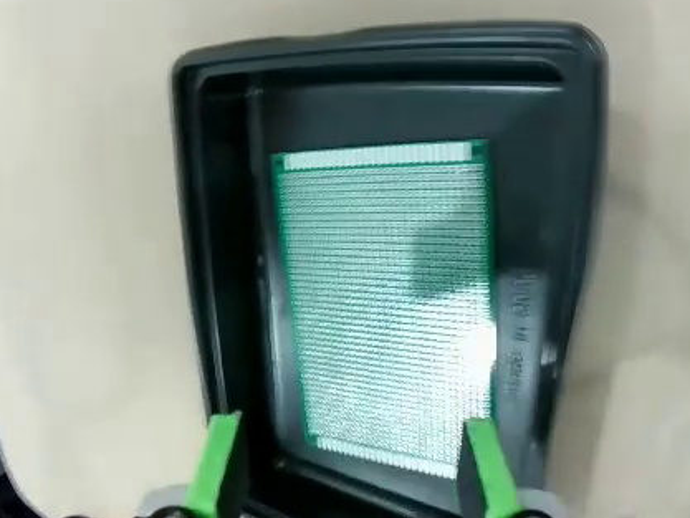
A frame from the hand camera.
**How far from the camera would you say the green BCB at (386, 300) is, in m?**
Approximately 0.205 metres.

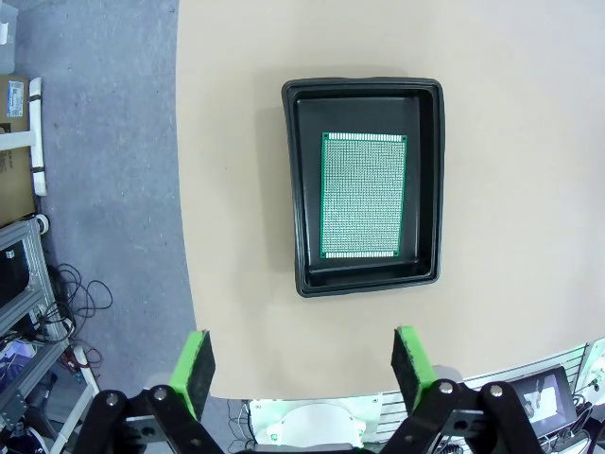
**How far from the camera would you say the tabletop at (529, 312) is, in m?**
Approximately 0.375 metres.

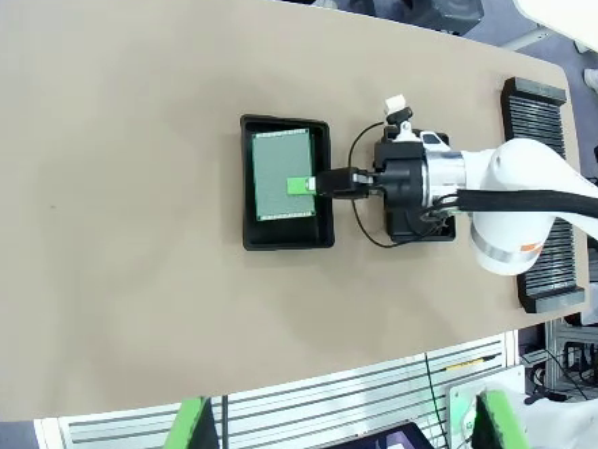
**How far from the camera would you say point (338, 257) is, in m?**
Approximately 0.752 metres.

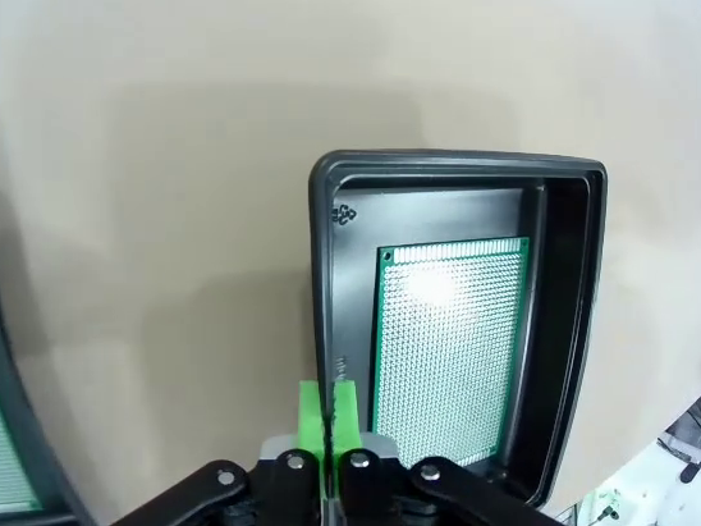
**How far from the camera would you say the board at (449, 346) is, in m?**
Approximately 0.190 metres.

